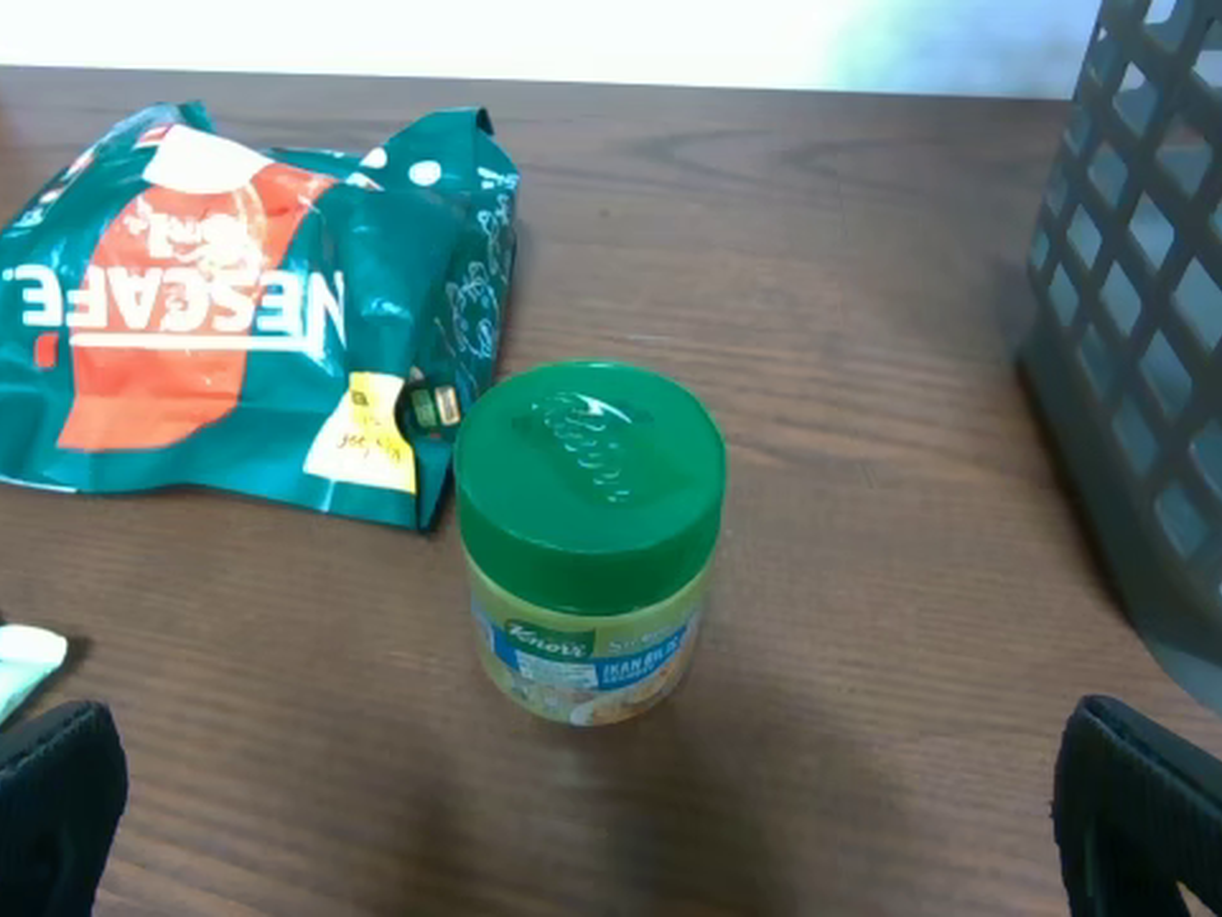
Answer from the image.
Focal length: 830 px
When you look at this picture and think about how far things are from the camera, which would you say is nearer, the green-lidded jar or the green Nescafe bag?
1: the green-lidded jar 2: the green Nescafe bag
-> 1
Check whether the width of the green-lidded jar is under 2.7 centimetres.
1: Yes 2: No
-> 2
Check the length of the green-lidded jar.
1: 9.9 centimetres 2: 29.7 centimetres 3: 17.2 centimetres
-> 1
